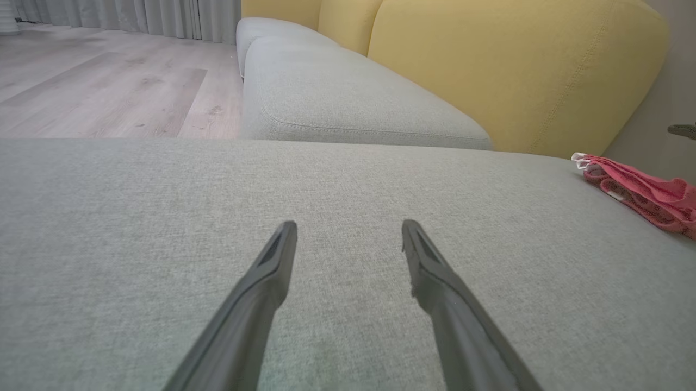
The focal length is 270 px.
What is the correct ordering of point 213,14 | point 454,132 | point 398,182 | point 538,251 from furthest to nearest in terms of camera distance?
point 213,14 → point 454,132 → point 398,182 → point 538,251

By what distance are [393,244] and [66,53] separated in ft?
8.786

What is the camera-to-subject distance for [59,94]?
1.146 metres

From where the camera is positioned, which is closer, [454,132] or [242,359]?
[242,359]

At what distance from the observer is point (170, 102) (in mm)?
1285

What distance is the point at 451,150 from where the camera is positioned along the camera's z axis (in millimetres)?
377

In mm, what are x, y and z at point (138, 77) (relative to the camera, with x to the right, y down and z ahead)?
(-1227, -765, 1501)

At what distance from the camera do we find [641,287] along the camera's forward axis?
0.623 ft

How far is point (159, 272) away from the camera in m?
0.129

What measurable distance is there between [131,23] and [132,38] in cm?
43.9

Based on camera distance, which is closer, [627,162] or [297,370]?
[297,370]

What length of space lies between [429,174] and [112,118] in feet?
4.427

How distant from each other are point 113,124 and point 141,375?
1.307m

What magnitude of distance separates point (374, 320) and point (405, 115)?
0.506m

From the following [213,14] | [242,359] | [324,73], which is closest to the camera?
[242,359]

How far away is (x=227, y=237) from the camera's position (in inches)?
6.10

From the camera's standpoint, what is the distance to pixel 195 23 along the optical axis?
2.743 metres

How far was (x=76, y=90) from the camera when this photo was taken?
1213 millimetres

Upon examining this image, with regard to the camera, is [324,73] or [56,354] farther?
[324,73]

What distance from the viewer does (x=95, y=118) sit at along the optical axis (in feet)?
3.375

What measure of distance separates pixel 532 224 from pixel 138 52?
277.9cm

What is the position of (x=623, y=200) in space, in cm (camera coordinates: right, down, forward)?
(35.6, -1.0, 32.9)

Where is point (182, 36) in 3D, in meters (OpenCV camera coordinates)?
(-1.785, -1.856, 2.773)
